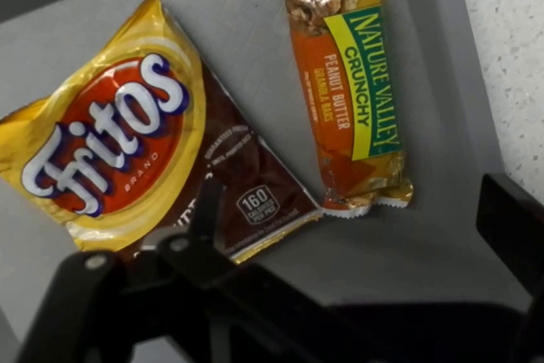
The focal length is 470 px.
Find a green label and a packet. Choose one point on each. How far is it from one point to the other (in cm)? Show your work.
Green label: at (354, 25), depth: about 20.6 cm
Packet: at (109, 151), depth: about 22.3 cm
Difference in the image plane: about 12.4 cm
Depth difference = 22.3 - 20.6 = 1.7 cm
Straight-line distance = sqrt(difference in the image plane^2 + depth difference^2) = sqrt(12.4^2 + 1.7^2) = 12.5 cm
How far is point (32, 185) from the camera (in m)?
0.225
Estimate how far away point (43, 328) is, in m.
0.086
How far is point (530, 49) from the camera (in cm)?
23.4
